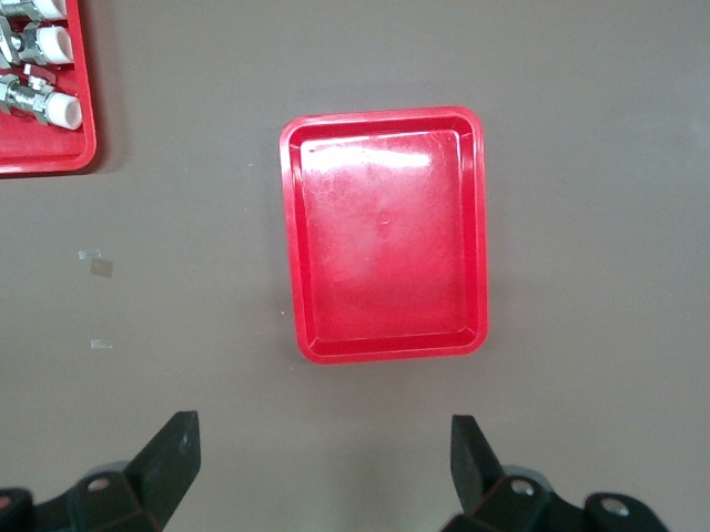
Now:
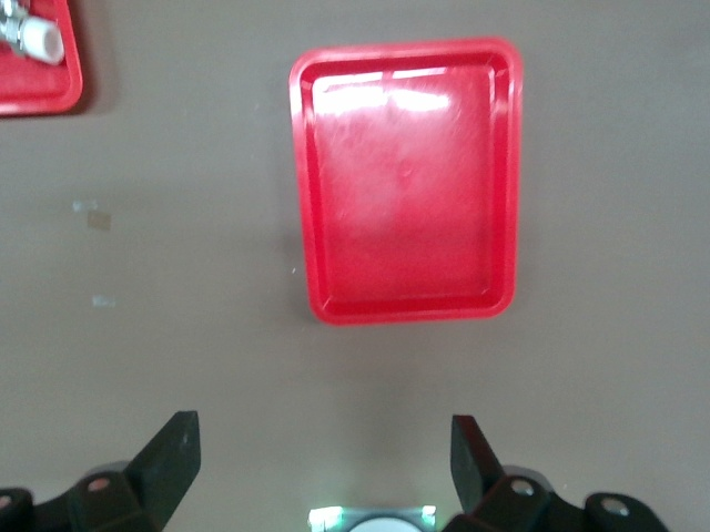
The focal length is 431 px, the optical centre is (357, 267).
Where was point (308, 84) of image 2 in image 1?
[297, 145]
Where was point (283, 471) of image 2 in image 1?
[271, 515]
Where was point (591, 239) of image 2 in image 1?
[556, 280]
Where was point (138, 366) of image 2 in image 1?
[131, 408]
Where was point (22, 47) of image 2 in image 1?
[46, 116]
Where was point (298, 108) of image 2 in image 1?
[288, 165]
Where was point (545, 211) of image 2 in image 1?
[512, 254]
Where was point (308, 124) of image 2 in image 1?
[297, 179]
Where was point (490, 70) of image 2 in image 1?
[456, 133]
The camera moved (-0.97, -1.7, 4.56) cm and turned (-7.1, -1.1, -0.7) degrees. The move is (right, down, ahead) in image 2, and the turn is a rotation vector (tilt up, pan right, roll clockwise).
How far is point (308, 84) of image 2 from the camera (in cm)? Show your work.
In image 1: (297, 145)
Lens distortion: small
Corrected for the turn = (297, 145) rotated by (7.1, 1.1, 0.7) degrees = (305, 85)
Shift in x = 305 - 308 = -3 px, too small to triangulate
Depth by eye ≈ 50.5 cm
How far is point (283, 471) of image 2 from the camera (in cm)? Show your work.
In image 1: (271, 515)
Lens distortion: small
Corrected for the turn = (271, 515) rotated by (7.1, 1.1, 0.7) degrees = (282, 447)
Shift in y = 447 - 471 = -24 px
Pixels from centre = 447 - 267 = 180 px
Depth = (focal length × move down - pixels from centre × move ahead) / shift = (431 × (-1.7) - 180 × 4.56) / (-24) = (-732.7 - 820.8) / (-24) = -1553.5 / (-24) = 64.7 cm
